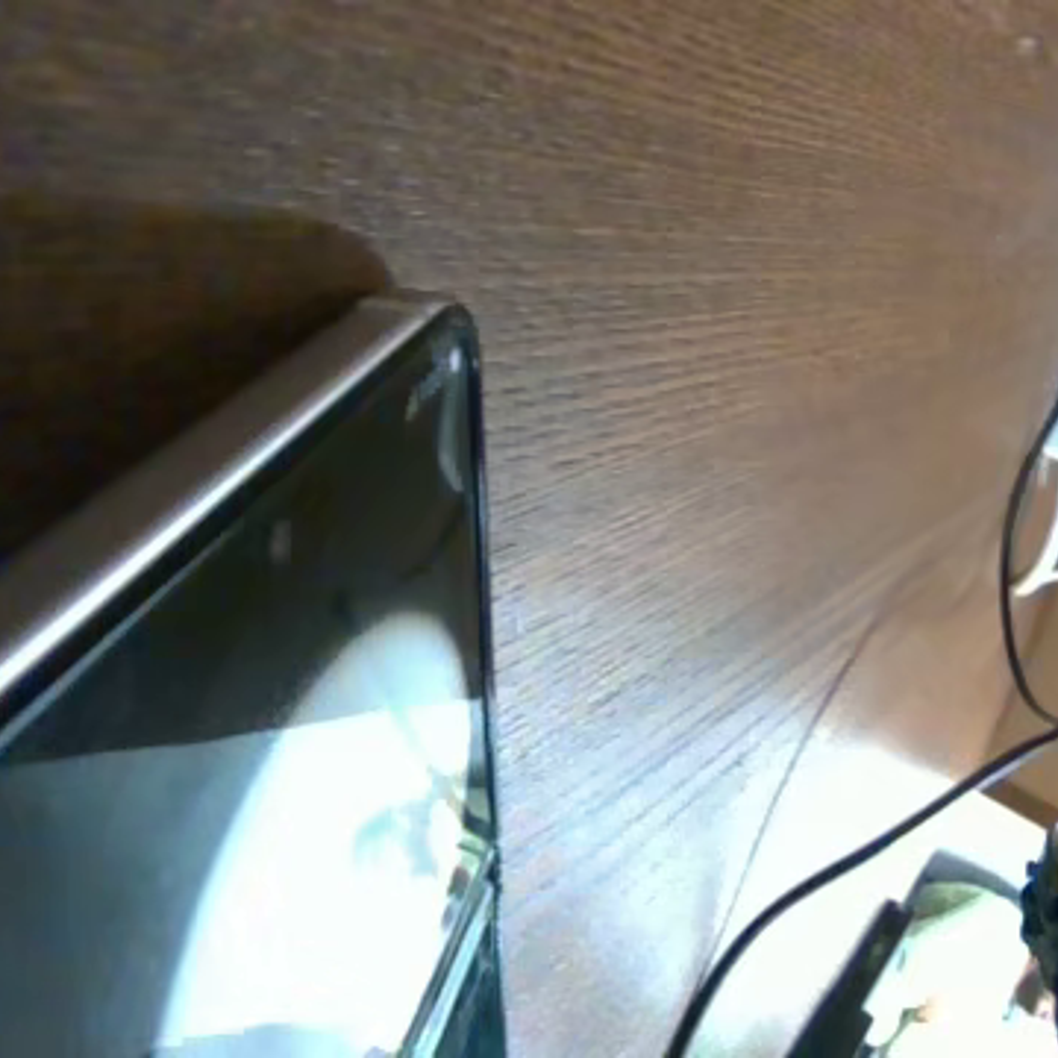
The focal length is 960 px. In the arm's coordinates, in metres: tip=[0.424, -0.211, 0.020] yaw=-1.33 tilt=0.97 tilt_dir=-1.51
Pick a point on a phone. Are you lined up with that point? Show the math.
Phone: pixel (30, 912)
Going straight down, the gripper lands at: (395, 708)
Offset right in the picture ~ -0.043 m
Offset up in the picture ~ 0.035 m (as if seen from straight overhead; perspective puts the point's pixel below the landing spot)
Picture right, in the arm's axes = (cos(yaw), sin(yaw)) = (cos(-1.33), sin(-1.33)) = (0.238, -0.971)
Picture up, in the arm's axes = (-sin(yaw), cos(yaw)) = (0.971, 0.238)
Move = offset right * picture right + offset up * picture up = -0.043 * (0.238, -0.971) + 0.035 * (0.971, 0.238) = (0.024, 0.050) m
Target = tip + move = (0.424, -0.211) + (0.024, 0.050) = (0.448, -0.161) m
Distance to move = sqrt(0.024**2 + 0.050**2) = 0.055 m
Lined up (within 0.02 m)? 0.055 >= 0.02, so no
